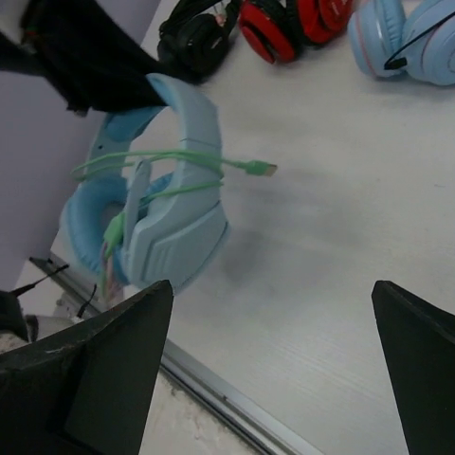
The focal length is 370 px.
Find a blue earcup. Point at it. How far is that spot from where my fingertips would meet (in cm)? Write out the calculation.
Where the fingertips would meet: pixel (270, 288), depth ~ 14.9 cm
Blue earcup: pixel (375, 27), depth ~ 35.6 cm
Ahead = object depth - fingertip depth = 35.6 - 14.9 = 20.7 cm
Right of the fingertips ~ 9.8 cm
Down from the fingertips ~ -21.8 cm
Straight-line distance = sqrt(ahead**2 + right**2 + down**2) = sqrt(20.7**2 + 9.8**2 + (-21.8)**2) = 31.6 cm
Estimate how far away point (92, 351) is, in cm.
8.5
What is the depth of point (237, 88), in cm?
56.8
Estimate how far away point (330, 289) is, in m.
0.386
